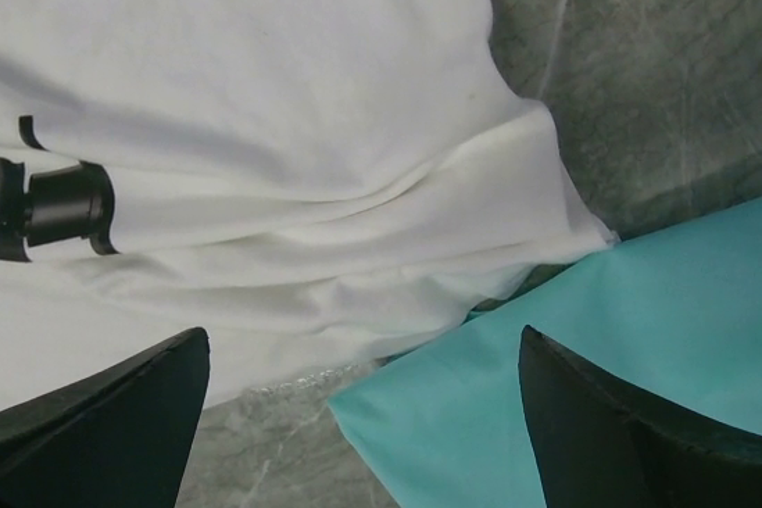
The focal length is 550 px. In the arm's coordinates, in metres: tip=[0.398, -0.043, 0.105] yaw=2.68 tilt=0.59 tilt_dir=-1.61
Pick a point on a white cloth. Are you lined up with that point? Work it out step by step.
White cloth: at (300, 117)
Going straight down, the gripper lands at: (428, 247)
Error right in the picture ~ -0.056 m
Error up in the picture ~ 0.054 m
Picture right, in the arm's axes = (cos(yaw), sin(yaw)) = (cos(2.68), sin(2.68)) = (-0.895, 0.445)
Picture up, in the arm's axes = (-sin(yaw), cos(yaw)) = (-0.445, -0.895)
Move = error right * picture right + error up * picture up = -0.056 * (-0.895, 0.445) + 0.054 * (-0.445, -0.895) = (0.026, -0.073) m
Goal = tip + move = (0.398, -0.043) + (0.026, -0.073) = (0.424, -0.116) m
Length of the move = sqrt(0.026**2 + (-0.073)**2) = 0.077 m
Lined up (within 0.02 m)? 0.077 >= 0.02, so no
